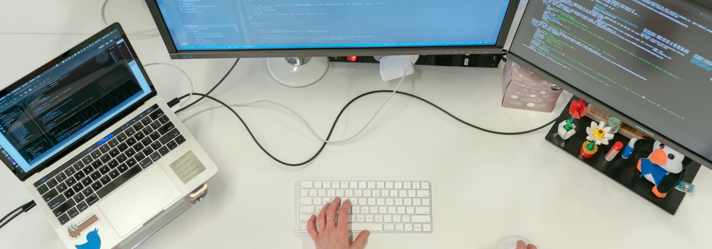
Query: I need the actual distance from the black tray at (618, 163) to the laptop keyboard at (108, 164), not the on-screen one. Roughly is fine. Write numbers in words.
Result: One hundred two centimetres
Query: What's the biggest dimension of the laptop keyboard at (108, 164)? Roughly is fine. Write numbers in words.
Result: Twenty-eight centimetres
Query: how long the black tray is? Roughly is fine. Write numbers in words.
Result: Thirty centimetres
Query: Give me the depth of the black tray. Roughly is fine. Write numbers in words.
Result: One hundred seventeen centimetres
